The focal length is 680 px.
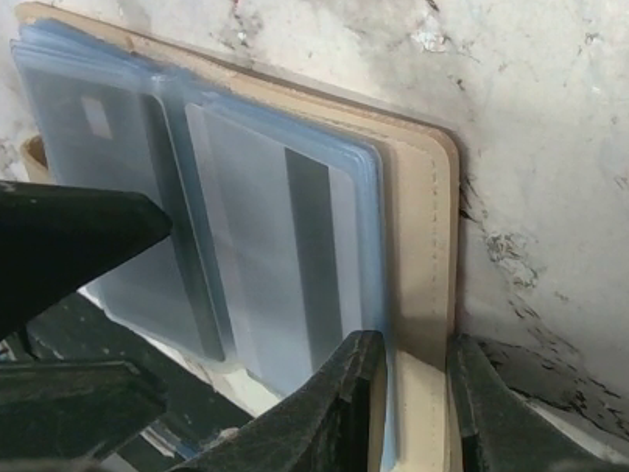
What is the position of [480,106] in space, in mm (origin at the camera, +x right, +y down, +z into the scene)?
(29, -22, 115)

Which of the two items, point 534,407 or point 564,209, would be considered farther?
point 534,407

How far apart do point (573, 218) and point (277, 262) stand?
78 mm

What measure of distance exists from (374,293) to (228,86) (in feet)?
0.191

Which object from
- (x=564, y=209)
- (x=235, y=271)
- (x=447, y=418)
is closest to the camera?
(x=564, y=209)

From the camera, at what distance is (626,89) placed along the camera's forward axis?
9.4 cm

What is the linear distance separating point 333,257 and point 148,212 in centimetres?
5.7

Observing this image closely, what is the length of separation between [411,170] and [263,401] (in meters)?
0.130

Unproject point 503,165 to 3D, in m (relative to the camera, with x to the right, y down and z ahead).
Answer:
(0.034, -0.012, 0.117)

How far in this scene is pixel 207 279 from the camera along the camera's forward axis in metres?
0.196

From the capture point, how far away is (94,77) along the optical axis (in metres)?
0.185

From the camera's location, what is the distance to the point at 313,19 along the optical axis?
0.136 metres

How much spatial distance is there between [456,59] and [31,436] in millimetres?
103

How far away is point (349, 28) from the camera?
130 millimetres

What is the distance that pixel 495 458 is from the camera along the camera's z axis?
0.245 feet

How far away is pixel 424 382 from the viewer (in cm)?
15.8

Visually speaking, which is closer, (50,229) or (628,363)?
(628,363)

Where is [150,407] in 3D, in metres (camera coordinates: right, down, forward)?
(-0.032, 0.034, 0.139)

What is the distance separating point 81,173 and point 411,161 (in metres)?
0.117

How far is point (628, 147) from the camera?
3.84 inches

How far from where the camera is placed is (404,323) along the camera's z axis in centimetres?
15.3

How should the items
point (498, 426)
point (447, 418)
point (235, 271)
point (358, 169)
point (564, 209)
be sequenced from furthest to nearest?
point (235, 271) → point (447, 418) → point (358, 169) → point (564, 209) → point (498, 426)

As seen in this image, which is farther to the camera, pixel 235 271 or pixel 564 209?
pixel 235 271
